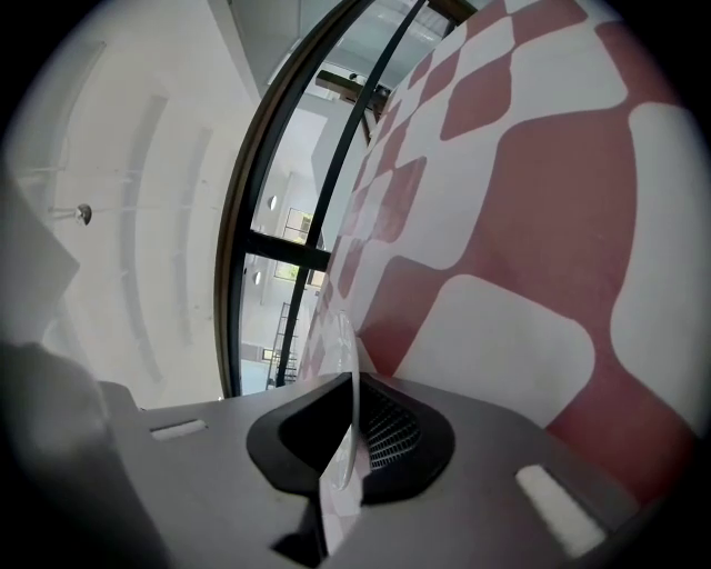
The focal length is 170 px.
point-to-point distance the surface at 317,338–the surface at 370,335: 20.9 cm
point-to-point distance the surface at 229,353–the surface at 258,169: 56.0 cm
point-to-point distance the surface at 374,350–the surface at 383,220: 12.5 cm
more distant of the surface at 370,335 / the surface at 229,353: The surface at 229,353
